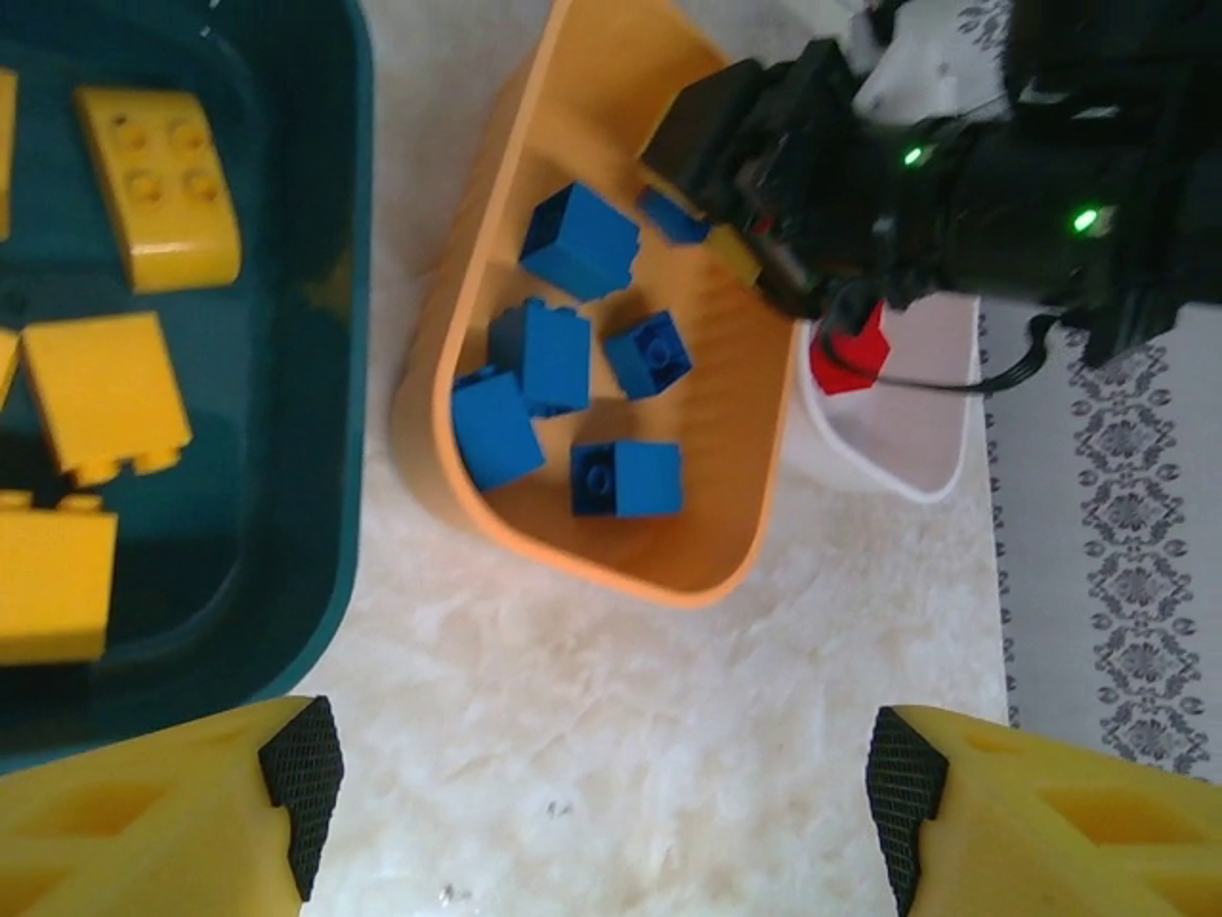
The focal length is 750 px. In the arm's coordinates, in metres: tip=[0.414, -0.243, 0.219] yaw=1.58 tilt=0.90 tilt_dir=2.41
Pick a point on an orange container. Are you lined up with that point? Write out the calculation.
Orange container: at (587, 100)
Going straight down, the gripper lands at: (237, 649)
Error right in the picture ≈ 0.145 m
Error up in the picture ≈ 0.252 m
Picture right, in the arm's axes = (cos(yaw), sin(yaw)) = (cos(1.58), sin(1.58)) = (-0.009, 1.000)
Picture up, in the arm's axes = (-sin(yaw), cos(yaw)) = (-1.000, -0.009)
Move = error right × picture right + error up × picture up = 0.145 × (-0.009, 1.000) + 0.252 × (-1.000, -0.009) = (-0.253, 0.143) m
Goal = tip + move = (0.414, -0.243) + (-0.253, 0.143) = (0.161, -0.100) m
Distance to move = √((-0.253)² + 0.143²) = 0.291 m
Lined up (within 0.02 m)? 0.291 ≥ 0.02, so no
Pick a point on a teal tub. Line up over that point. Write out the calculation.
Teal tub: at (235, 564)
Going straight down, the gripper lands at: (237, 649)
Error right in the picture ≈ 0.007 m
Error up in the picture ≈ 0.026 m
Picture right, in the arm's axes = (cos(yaw), sin(yaw)) = (cos(1.58), sin(1.58)) = (-0.009, 1.000)
Picture up, in the arm's axes = (-sin(yaw), cos(yaw)) = (-1.000, -0.009)
Move = error right × picture right + error up × picture up = 0.007 × (-0.009, 1.000) + 0.026 × (-1.000, -0.009) = (-0.026, 0.007) m
Goal = tip + move = (0.414, -0.243) + (-0.026, 0.007) = (0.388, -0.236) m
Distance to move = √((-0.026)² + 0.007²) = 0.027 m
Lined up to begin with (within 0.02 m)? 0.027 ≥ 0.02, so no
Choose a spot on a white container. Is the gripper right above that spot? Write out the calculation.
White container: at (888, 438)
Going straight down, the gripper lands at: (237, 649)
Error right in the picture ≈ 0.377 m
Error up in the picture ≈ 0.113 m
Picture right, in the arm's axes = (cos(yaw), sin(yaw)) = (cos(1.58), sin(1.58)) = (-0.009, 1.000)
Picture up, in the arm's axes = (-sin(yaw), cos(yaw)) = (-1.000, -0.009)
Move = error right × picture right + error up × picture up = 0.377 × (-0.009, 1.000) + 0.113 × (-1.000, -0.009) = (-0.116, 0.376) m
Goal = tip + move = (0.414, -0.243) + (-0.116, 0.376) = (0.298, 0.133) m
Distance to move = √((-0.116)² + 0.376²) = 0.393 m
Lined up (within 0.02 m)? 0.393 ≥ 0.02, so no
